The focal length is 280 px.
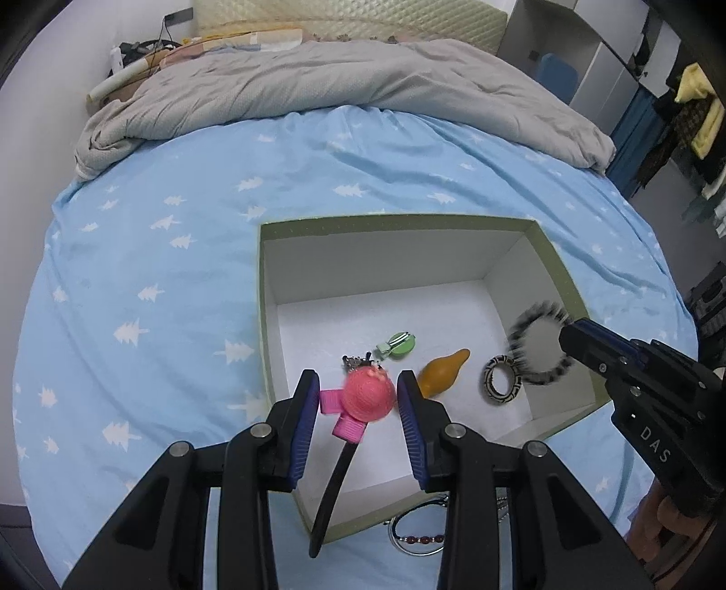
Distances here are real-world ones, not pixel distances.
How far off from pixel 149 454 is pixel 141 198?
347 millimetres

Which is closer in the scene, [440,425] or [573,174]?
[440,425]

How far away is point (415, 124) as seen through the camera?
47.0 cm

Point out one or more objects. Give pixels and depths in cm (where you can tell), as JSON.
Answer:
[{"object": "orange clip", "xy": [443, 370], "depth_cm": 21.9}, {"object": "black-and-white ring", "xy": [502, 379]}, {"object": "black headband", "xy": [334, 481]}, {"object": "tie", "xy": [540, 313]}, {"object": "green-rimmed white box", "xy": [390, 221], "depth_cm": 18.8}, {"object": "beaded bracelet", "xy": [420, 540]}]

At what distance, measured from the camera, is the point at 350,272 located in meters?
0.232

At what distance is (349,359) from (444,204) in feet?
0.830

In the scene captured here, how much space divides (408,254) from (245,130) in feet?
1.292

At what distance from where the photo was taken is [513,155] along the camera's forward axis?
0.497 m

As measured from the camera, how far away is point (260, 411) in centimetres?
21.1

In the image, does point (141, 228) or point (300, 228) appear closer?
point (300, 228)

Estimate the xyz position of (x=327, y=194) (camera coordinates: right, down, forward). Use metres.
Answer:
(-0.037, -0.141, 0.334)

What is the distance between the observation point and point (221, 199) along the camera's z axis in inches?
12.31

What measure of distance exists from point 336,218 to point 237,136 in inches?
14.46

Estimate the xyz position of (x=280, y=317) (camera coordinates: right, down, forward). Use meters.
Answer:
(-0.069, 0.011, 0.249)

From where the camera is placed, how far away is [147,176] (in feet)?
1.066

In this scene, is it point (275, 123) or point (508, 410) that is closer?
point (508, 410)

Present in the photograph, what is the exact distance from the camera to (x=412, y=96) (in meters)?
0.461

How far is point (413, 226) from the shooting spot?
197 millimetres
